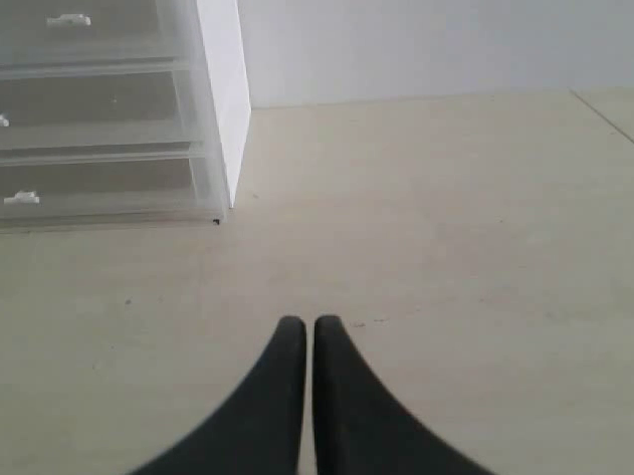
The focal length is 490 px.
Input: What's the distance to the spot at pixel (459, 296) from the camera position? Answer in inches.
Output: approx. 14.4 inches
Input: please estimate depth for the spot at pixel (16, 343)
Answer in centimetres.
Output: approx. 35.3 centimetres
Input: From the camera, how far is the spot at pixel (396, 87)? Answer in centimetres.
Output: approx. 64.1 centimetres
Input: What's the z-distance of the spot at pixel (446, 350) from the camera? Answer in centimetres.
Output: approx. 32.8 centimetres
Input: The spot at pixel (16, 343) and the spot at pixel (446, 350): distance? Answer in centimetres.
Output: approx. 29.6 centimetres
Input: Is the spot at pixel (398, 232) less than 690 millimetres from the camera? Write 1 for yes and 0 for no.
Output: 1
